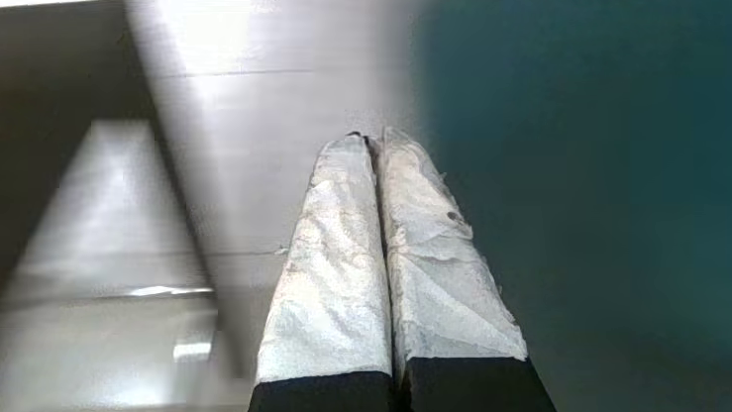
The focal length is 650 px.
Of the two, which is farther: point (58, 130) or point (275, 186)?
point (275, 186)

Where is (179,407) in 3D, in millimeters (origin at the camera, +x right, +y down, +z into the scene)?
(-271, 293, 919)

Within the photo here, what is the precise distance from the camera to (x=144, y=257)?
112.5 centimetres

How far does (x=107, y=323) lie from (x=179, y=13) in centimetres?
113.4

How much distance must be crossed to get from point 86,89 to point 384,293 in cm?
38.4

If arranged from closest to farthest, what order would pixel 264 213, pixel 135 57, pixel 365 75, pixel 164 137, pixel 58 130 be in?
pixel 58 130 → pixel 135 57 → pixel 164 137 → pixel 264 213 → pixel 365 75

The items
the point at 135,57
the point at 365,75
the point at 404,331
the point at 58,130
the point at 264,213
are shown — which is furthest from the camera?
the point at 365,75

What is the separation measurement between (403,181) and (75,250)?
1158mm

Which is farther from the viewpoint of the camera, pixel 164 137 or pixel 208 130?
pixel 208 130

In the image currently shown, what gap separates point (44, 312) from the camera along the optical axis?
1033mm

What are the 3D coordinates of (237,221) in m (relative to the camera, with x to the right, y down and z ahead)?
(-0.250, 0.030, 1.231)

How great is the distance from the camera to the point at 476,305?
0.091 meters

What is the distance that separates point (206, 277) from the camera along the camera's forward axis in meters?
0.778

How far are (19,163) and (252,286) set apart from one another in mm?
782

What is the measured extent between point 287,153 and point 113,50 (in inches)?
36.39

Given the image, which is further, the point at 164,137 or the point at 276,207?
the point at 276,207

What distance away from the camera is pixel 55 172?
1.157 ft

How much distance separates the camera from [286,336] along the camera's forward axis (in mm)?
87

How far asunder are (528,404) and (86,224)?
123.3 cm

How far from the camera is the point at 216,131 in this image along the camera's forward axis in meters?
1.439

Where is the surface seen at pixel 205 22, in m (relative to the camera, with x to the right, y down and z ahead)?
(-0.462, -0.529, 1.805)

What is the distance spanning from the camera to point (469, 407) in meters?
0.077

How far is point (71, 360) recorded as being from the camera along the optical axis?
969 mm
